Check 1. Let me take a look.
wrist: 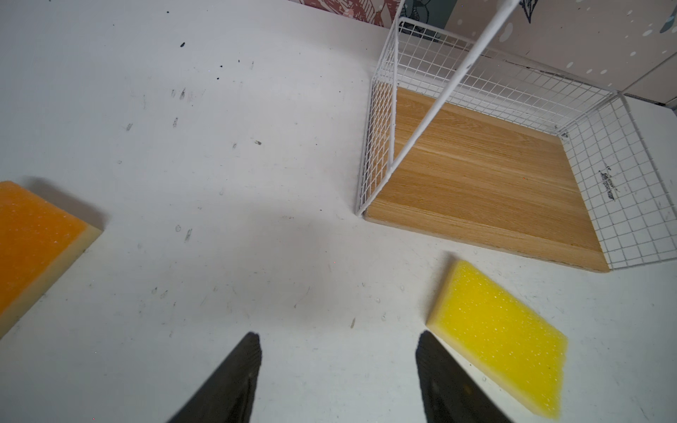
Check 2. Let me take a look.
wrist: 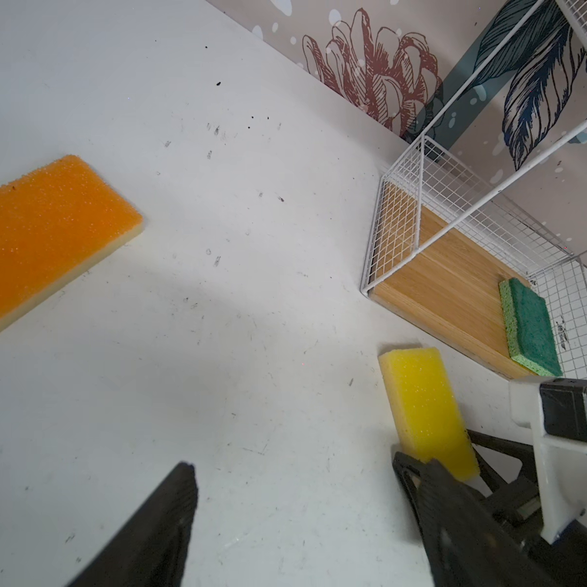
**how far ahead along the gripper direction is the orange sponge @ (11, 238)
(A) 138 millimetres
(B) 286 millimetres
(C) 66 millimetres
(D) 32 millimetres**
(A) 138 millimetres

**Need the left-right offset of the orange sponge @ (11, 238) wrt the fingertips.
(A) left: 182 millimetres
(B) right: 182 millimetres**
(A) left: 182 millimetres

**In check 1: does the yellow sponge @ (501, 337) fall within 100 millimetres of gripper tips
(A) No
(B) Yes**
(A) No

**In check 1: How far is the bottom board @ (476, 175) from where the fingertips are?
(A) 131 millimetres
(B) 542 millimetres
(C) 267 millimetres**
(C) 267 millimetres

